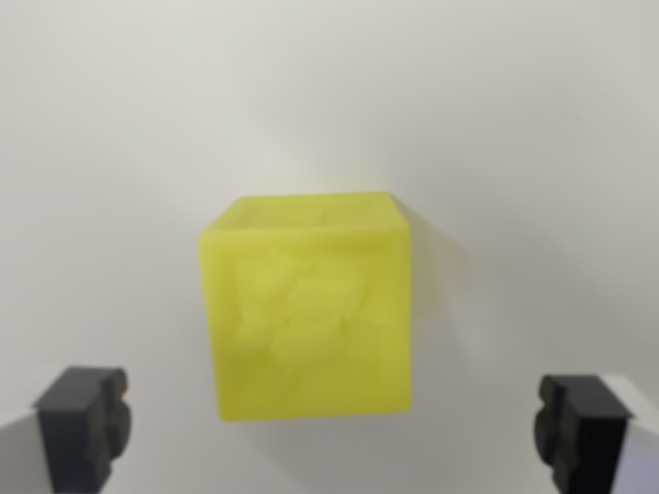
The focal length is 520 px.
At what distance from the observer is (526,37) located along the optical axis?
164 millimetres

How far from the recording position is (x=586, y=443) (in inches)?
3.56

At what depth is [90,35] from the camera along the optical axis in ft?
0.530

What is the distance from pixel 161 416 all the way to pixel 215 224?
97mm

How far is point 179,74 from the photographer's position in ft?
0.542

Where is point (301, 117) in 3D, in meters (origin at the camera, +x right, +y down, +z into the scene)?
(-0.012, -0.043, 0.169)

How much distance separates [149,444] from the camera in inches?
7.90

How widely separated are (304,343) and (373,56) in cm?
9.2

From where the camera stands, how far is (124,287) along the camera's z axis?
7.23 inches

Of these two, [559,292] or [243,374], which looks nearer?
[243,374]

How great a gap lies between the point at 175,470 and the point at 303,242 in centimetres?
12.6

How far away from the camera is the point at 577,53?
0.544ft

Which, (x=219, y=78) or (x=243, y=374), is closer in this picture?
(x=243, y=374)

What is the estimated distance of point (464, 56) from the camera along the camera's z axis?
0.165m

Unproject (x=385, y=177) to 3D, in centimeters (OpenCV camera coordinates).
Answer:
(1.6, -2.4, 17.5)

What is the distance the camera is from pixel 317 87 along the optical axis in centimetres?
16.7

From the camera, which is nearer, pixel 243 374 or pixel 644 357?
pixel 243 374

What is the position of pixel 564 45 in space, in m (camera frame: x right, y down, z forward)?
(0.071, -0.064, 0.165)

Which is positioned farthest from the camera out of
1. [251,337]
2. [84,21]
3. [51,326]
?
[51,326]

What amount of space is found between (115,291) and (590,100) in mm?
172

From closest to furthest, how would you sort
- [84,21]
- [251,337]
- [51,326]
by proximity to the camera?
[251,337]
[84,21]
[51,326]

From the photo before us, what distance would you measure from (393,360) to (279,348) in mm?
30

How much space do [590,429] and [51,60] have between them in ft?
0.576
